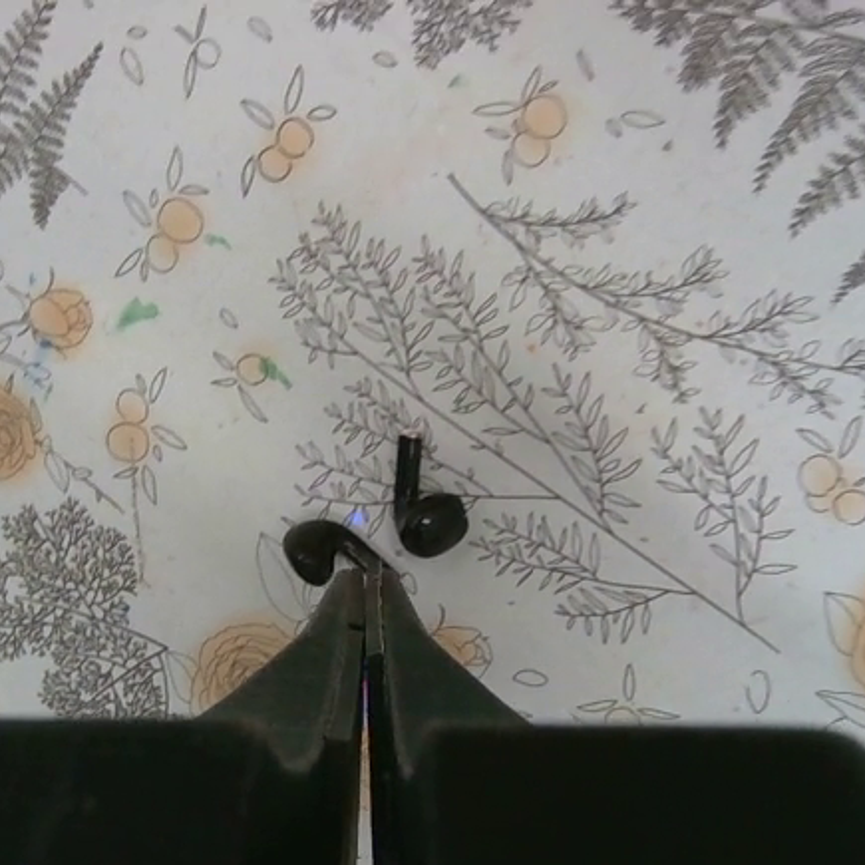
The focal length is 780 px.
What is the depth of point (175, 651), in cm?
22.2
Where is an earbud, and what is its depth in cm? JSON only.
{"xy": [434, 521], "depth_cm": 19.1}
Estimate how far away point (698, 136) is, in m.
0.175
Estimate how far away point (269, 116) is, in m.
0.195
